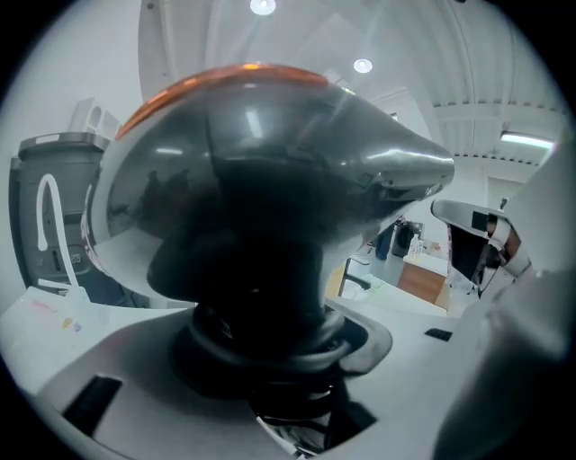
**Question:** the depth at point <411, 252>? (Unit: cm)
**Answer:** 94.0

